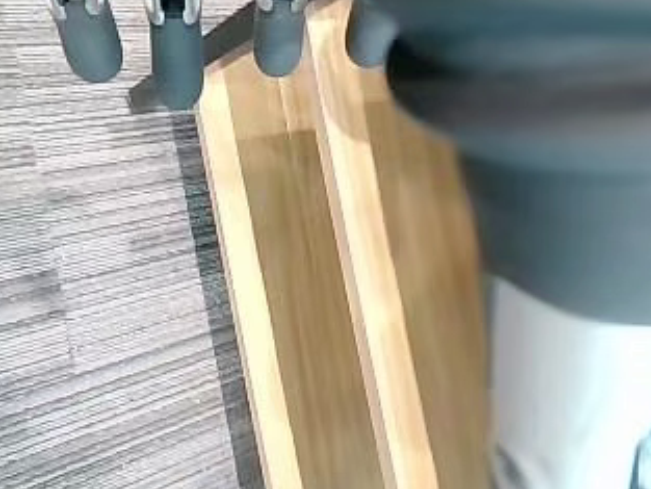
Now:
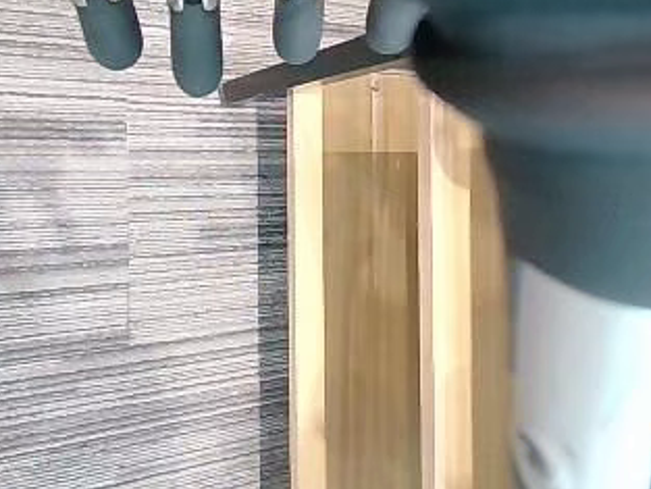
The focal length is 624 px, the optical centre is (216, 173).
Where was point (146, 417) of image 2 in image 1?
[106, 444]
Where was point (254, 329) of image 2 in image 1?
[206, 333]
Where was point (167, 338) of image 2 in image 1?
[115, 358]
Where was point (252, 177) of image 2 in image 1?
[176, 181]
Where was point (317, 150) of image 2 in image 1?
[230, 140]
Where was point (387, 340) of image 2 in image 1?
[336, 318]
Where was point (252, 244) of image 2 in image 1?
[188, 247]
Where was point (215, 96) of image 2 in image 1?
[123, 105]
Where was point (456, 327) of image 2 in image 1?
[379, 288]
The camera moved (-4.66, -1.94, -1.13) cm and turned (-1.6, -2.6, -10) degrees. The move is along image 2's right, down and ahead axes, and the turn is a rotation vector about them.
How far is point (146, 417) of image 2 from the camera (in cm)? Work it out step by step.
Same point in image 1: (106, 444)
Lens distortion: small
Corrected for the turn = (106, 444) rotated by (1.6, 2.6, 10) degrees = (93, 401)
Shift in x = 93 - 146 = -53 px
Pixels from centre = 93 - 216 = -123 px
Depth = (focal length · move right - pixels from centre · move ahead) / shift = (624 · (-4.66) - (-123) · (-1.13)) / (-53) = (-2907.84 - 138.99) / (-53) = -3046.83 / (-53) = 57.5 cm
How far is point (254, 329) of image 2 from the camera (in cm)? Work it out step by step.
Same point in image 1: (206, 333)
Lens distortion: small
Corrected for the turn = (206, 333) rotated by (1.6, 2.6, 10) degrees = (208, 313)
Shift in x = 208 - 254 = -46 px
Pixels from centre = 208 - 216 = -8 px
Depth = (focal length · move right - pixels from centre · move ahead) / shift = (624 · (-4.66) - (-8) · (-1.13)) / (-46) = (-2907.84 - 9.04) / (-46) = -2916.88 / (-46) = 63.4 cm
